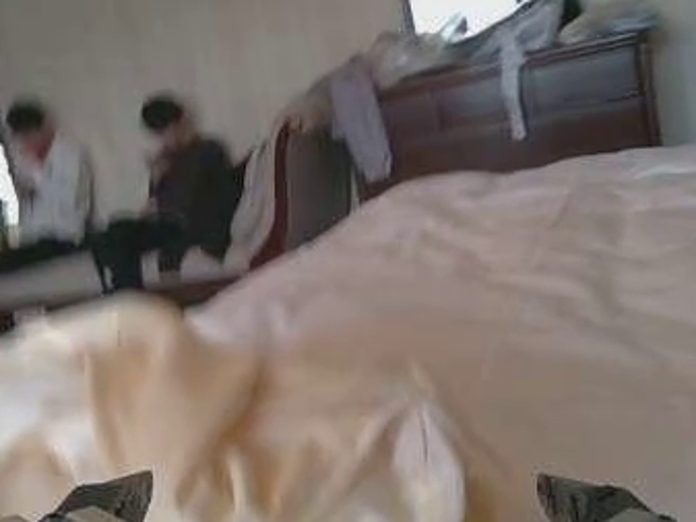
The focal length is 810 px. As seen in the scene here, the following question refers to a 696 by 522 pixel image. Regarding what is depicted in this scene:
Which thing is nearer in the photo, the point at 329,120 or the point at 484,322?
the point at 484,322

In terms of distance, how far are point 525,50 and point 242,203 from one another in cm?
124.8

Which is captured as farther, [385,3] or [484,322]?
[385,3]

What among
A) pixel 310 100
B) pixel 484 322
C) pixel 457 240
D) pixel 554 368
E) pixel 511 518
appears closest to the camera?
pixel 511 518

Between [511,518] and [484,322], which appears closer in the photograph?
[511,518]

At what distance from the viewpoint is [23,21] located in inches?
168.33

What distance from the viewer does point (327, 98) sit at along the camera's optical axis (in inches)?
129.04

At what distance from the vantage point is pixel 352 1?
368.8 cm

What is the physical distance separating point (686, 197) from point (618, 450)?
0.71m

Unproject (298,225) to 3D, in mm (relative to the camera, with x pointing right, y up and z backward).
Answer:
(-205, 140, -3313)

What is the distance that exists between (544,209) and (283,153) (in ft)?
6.81

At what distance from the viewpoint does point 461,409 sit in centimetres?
53.5

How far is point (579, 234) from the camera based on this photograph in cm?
96.6

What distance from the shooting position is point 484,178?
1693mm

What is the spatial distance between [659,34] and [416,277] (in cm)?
286.6

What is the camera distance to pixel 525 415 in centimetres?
50.8

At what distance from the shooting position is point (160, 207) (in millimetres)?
3819

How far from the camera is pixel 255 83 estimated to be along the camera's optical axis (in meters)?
3.93

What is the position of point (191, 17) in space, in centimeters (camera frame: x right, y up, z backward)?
(-76.6, 118.3, -395.7)

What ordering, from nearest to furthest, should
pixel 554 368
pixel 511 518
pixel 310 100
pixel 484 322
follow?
pixel 511 518
pixel 554 368
pixel 484 322
pixel 310 100

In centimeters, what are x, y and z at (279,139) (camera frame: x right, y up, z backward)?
(-26.6, 46.9, -315.2)

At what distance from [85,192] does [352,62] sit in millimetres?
1739
